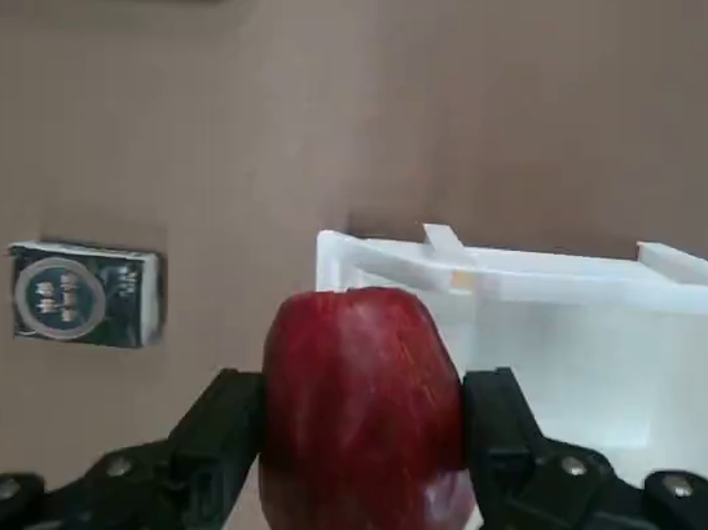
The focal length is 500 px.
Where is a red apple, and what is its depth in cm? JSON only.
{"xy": [363, 455], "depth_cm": 11.6}
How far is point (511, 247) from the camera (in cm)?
30.9
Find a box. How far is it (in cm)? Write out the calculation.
Location: (78, 294)
Endpoints: (79, 341), (89, 246)
Size in the image = sqrt((89 - 79)**2 + (341 - 246)**2) = 96 px
Physical size ~ 5.5 cm
Distance = focal length * physical size / size in the image = 500 * 5.5 / 96 = 28.6 cm
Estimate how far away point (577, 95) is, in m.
0.30
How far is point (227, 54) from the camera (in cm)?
28.6
